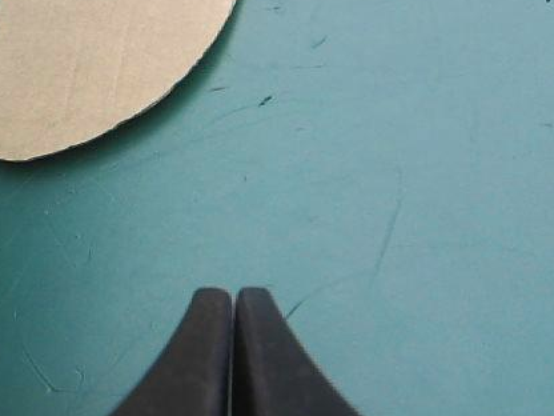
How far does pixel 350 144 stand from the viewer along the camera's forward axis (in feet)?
0.755

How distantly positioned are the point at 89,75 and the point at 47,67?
0.016 meters

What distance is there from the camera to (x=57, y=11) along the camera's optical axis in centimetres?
23.8

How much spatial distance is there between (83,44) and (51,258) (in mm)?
79

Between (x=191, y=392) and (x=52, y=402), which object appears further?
(x=52, y=402)

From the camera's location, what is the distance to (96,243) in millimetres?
217

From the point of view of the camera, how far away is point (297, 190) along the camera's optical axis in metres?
0.226

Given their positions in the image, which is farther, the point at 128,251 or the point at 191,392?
the point at 128,251

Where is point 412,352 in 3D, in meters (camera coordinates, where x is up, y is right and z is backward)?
(-0.045, 0.042, -0.213)

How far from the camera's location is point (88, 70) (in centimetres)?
23.2

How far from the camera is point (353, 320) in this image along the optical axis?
0.215m

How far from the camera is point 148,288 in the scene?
8.45 inches

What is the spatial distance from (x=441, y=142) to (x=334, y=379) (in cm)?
8.7

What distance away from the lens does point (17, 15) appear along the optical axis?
237 millimetres

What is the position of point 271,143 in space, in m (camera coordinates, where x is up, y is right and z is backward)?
(0.023, -0.002, -0.229)

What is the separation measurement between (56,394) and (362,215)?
11.3 cm

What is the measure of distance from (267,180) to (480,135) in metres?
0.075

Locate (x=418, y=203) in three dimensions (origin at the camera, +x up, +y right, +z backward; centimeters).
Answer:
(0.2, 4.7, -22.5)

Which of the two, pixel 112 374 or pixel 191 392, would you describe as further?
pixel 112 374

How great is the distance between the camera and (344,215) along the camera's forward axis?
224 millimetres

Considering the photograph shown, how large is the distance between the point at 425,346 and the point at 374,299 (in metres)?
0.020
